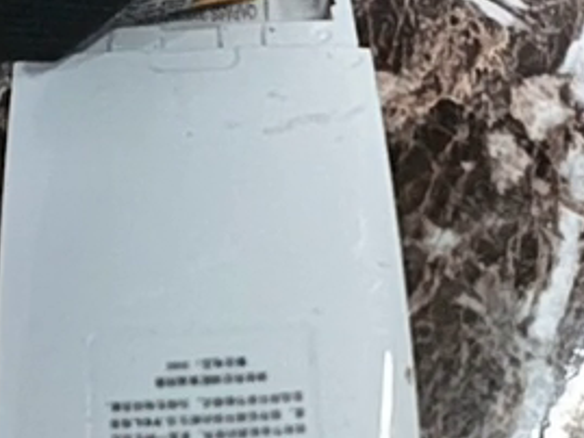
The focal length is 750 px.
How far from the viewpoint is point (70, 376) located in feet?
0.291

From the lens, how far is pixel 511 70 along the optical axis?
0.132 metres

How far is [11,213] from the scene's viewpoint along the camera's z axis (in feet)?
0.316

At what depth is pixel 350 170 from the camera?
0.103m

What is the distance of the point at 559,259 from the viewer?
120 mm

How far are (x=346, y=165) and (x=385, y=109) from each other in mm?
27

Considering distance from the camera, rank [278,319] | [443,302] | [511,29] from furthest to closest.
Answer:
1. [511,29]
2. [443,302]
3. [278,319]

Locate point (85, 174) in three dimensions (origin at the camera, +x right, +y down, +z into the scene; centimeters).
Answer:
(-2.8, -0.6, 9.9)

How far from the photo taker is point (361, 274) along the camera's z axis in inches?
3.82

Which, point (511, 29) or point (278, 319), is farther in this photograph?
point (511, 29)

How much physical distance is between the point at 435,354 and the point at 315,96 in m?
0.043

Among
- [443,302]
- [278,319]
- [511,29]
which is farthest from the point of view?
[511,29]

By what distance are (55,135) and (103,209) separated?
14 mm

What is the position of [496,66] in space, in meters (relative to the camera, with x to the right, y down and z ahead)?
(0.038, -0.028, 0.132)

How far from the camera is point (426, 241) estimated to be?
0.388 ft

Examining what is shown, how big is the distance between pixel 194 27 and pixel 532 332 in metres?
0.071

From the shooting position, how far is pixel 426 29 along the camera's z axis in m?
0.133

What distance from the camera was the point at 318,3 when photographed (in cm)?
12.0

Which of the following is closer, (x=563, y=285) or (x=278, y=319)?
(x=278, y=319)

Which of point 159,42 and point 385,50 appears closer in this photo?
point 159,42

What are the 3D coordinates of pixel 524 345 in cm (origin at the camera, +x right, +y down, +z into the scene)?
(3.7, 2.0, 11.4)

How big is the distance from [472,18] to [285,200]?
0.061m

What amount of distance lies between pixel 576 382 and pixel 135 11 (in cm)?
9.2
